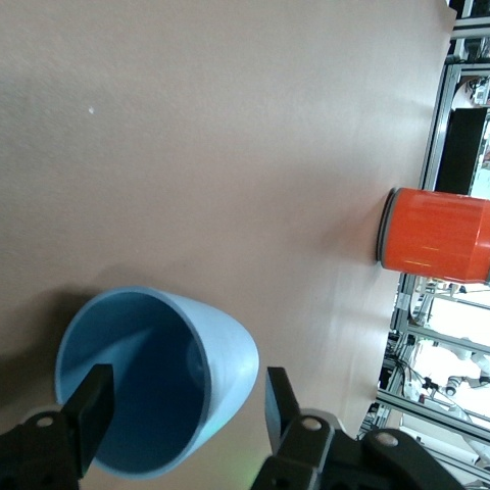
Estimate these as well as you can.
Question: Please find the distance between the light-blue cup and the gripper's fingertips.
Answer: 88 millimetres

